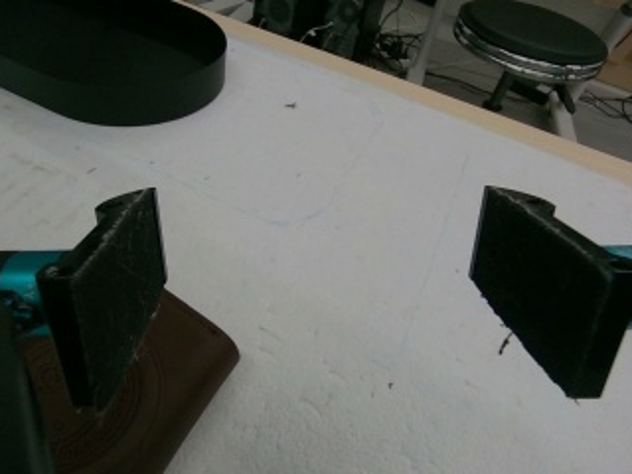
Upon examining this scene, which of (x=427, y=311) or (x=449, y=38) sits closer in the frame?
(x=427, y=311)

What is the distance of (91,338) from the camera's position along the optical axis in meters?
0.073

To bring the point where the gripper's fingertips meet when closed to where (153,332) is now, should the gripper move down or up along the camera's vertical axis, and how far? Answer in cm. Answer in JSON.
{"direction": "down", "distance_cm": 2.9}

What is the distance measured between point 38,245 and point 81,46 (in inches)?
8.97

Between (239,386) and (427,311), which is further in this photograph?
(427,311)

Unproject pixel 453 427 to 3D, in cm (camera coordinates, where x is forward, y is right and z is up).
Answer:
(19.1, 6.0, -8.3)

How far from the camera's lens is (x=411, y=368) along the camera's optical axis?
0.678ft

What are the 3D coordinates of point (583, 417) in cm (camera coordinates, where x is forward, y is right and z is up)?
(20.4, 12.2, -8.3)

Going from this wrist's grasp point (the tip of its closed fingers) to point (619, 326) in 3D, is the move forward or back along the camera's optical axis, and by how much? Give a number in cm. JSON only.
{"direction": "back", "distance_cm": 3.3}

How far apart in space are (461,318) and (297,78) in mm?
254

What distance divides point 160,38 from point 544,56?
29.78 inches

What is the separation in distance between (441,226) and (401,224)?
0.026m

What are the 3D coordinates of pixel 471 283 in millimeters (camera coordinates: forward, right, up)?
(248, 87, -26)

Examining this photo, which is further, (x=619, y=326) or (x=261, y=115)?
(x=261, y=115)

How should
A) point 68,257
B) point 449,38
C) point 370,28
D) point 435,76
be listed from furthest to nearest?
point 449,38 > point 435,76 > point 370,28 > point 68,257

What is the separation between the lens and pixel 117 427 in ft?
0.462

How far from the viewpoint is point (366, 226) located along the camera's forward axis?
0.875 ft

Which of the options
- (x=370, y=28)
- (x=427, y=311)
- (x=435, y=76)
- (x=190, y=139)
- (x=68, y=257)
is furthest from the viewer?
(x=435, y=76)

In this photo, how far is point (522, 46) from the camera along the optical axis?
0.843 m

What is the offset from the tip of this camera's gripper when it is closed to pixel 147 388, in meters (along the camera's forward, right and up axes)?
(0.039, -0.062, -0.047)

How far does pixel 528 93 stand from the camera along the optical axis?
70.74 inches

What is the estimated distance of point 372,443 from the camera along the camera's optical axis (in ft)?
0.590

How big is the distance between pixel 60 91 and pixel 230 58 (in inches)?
6.30

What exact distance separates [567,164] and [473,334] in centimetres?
20.1

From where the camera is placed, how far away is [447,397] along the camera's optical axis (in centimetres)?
20.0

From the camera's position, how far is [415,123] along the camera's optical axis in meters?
0.360

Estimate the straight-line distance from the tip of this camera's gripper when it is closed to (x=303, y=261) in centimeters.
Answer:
12.5
